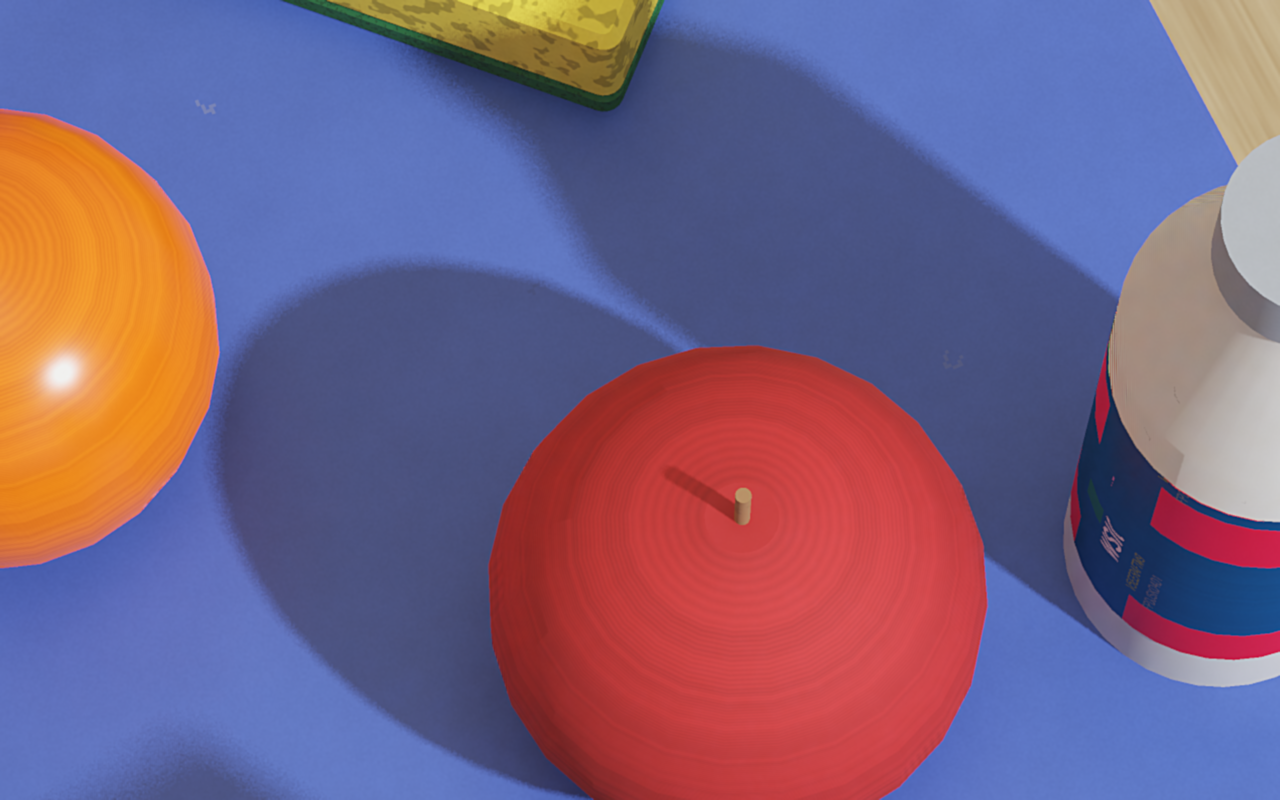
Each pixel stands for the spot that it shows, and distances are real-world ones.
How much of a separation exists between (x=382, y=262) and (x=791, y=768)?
142 mm

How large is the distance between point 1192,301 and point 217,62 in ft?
0.718

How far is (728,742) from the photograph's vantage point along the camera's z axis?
2.433 ft

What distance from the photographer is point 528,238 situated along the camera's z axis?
0.840m

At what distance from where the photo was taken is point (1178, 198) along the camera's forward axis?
842mm

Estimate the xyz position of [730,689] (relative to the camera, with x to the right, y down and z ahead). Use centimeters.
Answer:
(1.4, 4.5, 73.8)

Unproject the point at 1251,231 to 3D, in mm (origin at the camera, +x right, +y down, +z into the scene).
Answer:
(89, -24, 687)

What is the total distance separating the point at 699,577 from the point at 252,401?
12.2 cm

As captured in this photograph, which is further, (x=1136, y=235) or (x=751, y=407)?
(x=1136, y=235)

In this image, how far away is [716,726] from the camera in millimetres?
741

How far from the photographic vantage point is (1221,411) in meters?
0.712

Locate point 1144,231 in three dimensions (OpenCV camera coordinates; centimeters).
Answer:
(9.0, -3.0, 84.0)

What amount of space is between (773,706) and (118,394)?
0.391 ft

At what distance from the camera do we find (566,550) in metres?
0.748

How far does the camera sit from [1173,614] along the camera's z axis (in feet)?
2.563

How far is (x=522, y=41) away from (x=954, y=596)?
0.141 metres

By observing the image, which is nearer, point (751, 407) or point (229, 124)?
point (751, 407)

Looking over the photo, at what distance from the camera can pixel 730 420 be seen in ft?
2.458

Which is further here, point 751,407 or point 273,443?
point 273,443

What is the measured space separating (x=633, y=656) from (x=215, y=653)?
0.332ft

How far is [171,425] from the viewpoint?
779 mm
